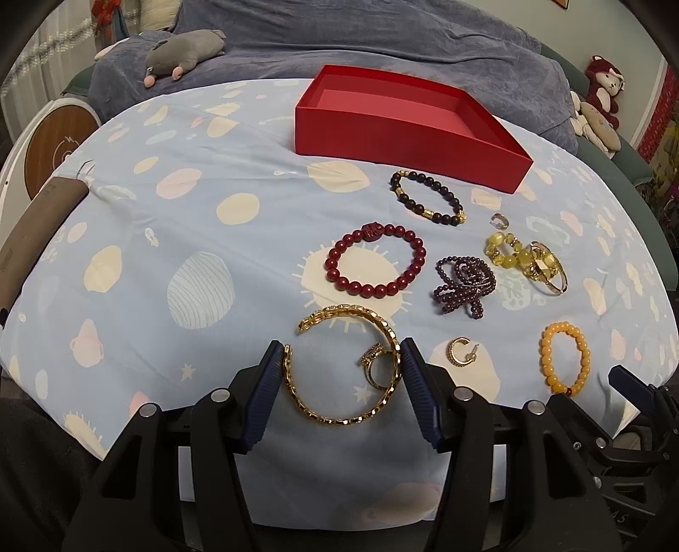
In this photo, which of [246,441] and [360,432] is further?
[360,432]

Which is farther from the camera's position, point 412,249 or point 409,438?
point 412,249

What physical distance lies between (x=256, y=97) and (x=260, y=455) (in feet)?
1.429

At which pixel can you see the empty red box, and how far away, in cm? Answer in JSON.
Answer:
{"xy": [403, 123], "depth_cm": 19.0}

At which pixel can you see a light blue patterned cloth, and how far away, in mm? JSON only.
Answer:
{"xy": [191, 238], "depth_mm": 157}

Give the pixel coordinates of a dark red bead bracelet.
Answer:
[376,266]

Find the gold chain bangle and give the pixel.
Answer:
(340, 418)

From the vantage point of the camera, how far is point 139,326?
0.400 ft

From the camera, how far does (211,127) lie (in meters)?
0.247

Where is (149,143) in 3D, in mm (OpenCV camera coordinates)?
(-250, -173, 241)

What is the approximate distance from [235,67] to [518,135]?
0.898 metres

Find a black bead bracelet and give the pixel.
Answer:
(427, 203)

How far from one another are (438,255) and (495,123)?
23.9 centimetres

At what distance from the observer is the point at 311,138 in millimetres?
210

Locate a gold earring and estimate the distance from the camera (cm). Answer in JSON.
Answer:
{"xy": [461, 357], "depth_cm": 13.3}

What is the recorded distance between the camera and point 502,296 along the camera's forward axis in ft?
0.520

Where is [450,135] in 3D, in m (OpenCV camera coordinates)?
(0.097, -0.124, 0.192)

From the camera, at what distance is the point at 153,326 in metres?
0.124

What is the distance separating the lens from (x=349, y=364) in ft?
0.416

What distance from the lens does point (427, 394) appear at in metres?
0.079

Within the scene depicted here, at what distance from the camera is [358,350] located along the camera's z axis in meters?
0.131

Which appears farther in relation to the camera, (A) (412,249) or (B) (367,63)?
(B) (367,63)

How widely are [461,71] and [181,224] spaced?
1.327m
